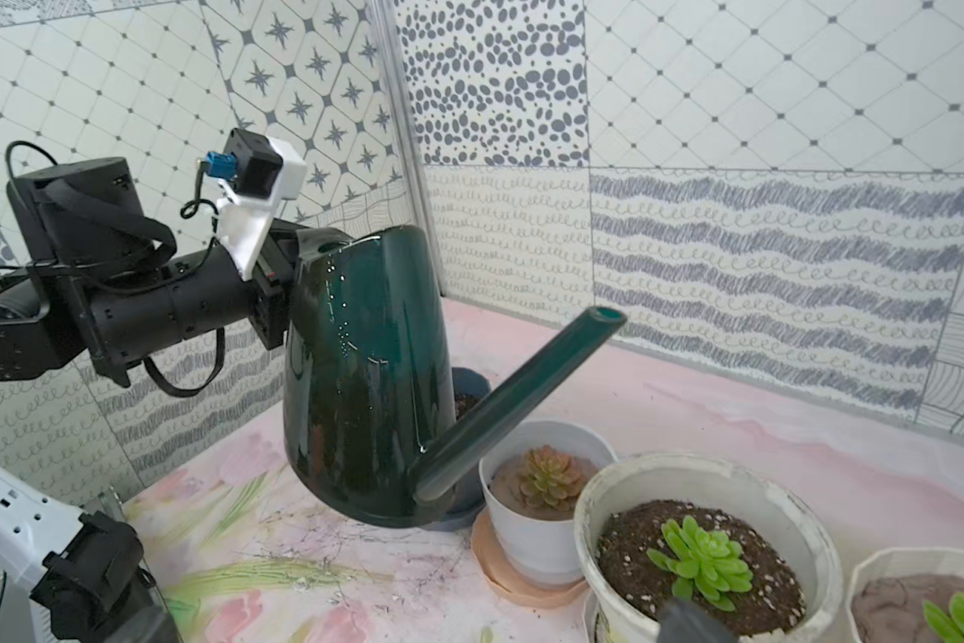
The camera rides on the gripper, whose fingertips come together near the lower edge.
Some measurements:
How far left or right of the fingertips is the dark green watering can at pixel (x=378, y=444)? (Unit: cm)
Roughly 2.0 cm left for the dark green watering can at pixel (x=378, y=444).
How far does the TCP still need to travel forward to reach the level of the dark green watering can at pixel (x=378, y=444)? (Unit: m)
0.175 m.
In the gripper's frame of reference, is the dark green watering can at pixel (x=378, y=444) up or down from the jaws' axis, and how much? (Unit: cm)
In the gripper's own frame, the vertical correction needed to align with the dark green watering can at pixel (x=378, y=444) is 9.5 cm down.
